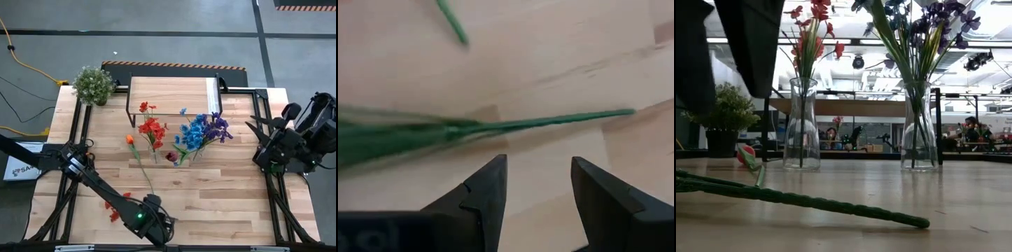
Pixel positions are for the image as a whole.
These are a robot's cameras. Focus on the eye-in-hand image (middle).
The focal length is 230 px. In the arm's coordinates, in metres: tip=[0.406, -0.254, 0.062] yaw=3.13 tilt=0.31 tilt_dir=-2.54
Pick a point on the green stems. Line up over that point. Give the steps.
Green stems: pixel (381, 133)
Spot straight below the gripper: (519, 144)
Gap right in the picture ≈ -0.085 m
Gap up in the picture ≈ 0.012 m
Picture right, in the arm's axes = (cos(yaw), sin(yaw)) = (cos(3.13), sin(3.13)) = (-1.000, 0.012)
Picture up, in the arm's axes = (-sin(yaw), cos(yaw)) = (-0.012, -1.000)
Move = gap right × picture right + gap up × picture up = -0.085 × (-1.000, 0.012) + 0.012 × (-0.012, -1.000) = (0.085, -0.013) m
Goal = tip + move = (0.406, -0.254) + (0.085, -0.013) = (0.491, -0.267) m
Length of the move = √(0.085² + (-0.013)²) = 0.086 m
Lined up to begin with (within 0.02 m)? 0.086 ≥ 0.02, so no
